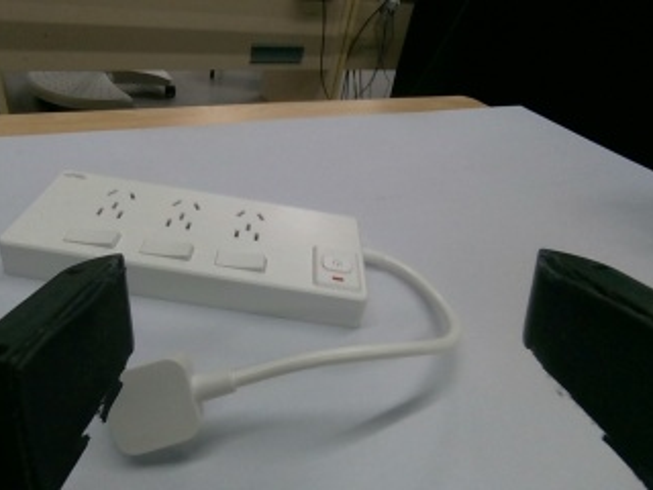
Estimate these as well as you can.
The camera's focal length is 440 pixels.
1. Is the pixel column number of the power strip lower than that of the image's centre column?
Yes
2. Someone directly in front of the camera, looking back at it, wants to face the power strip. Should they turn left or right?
Right
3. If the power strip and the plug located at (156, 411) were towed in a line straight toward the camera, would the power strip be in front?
No
